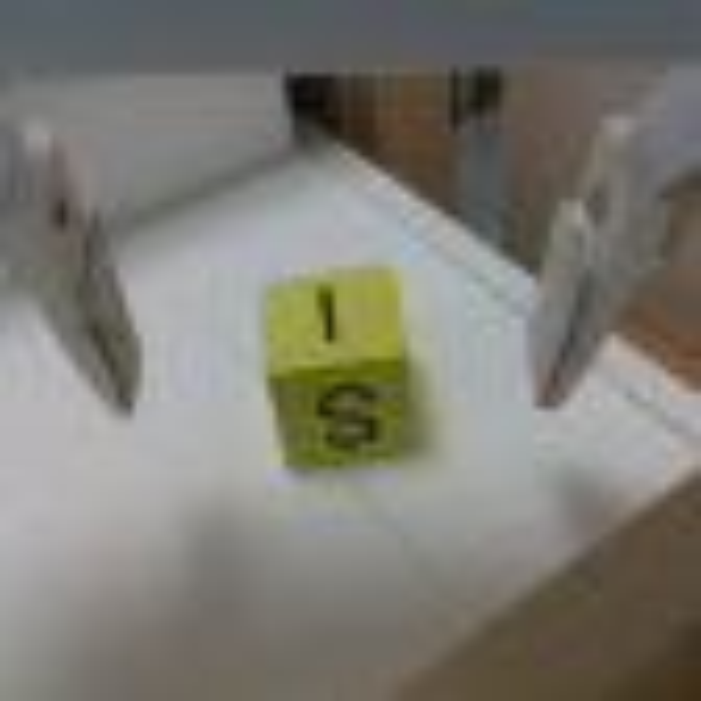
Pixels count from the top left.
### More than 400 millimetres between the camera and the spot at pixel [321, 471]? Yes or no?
no

